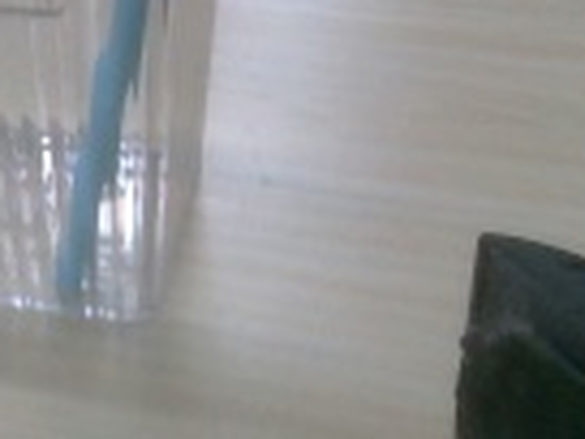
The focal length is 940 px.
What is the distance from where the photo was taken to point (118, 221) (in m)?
0.208

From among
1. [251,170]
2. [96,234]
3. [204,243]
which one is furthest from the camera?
[251,170]

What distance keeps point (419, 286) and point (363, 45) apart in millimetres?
129

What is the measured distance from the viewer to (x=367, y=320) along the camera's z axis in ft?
0.785

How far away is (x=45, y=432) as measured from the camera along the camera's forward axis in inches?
7.92

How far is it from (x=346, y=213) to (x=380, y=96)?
0.067m

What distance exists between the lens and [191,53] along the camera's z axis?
0.704ft

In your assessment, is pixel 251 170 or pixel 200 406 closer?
pixel 200 406

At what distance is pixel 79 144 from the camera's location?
7.61 inches

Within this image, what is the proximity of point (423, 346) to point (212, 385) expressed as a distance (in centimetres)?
5.3

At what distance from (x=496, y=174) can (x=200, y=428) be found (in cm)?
13.2

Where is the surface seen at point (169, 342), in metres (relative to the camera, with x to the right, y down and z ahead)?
(-0.030, 0.030, 0.226)

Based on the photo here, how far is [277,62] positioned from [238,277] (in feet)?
0.374

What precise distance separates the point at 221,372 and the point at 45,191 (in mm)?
60

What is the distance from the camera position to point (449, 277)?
256 millimetres

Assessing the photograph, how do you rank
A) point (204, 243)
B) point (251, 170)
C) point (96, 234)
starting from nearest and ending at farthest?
1. point (96, 234)
2. point (204, 243)
3. point (251, 170)

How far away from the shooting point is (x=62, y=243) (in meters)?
0.212

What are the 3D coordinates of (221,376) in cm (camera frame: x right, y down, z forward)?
(-1.7, 3.7, 22.0)

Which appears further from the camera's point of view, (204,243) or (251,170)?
(251,170)

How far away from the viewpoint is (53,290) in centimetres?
22.3

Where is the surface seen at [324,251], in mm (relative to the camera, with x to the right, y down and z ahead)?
(8, 9, 258)

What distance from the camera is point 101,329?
0.227 m
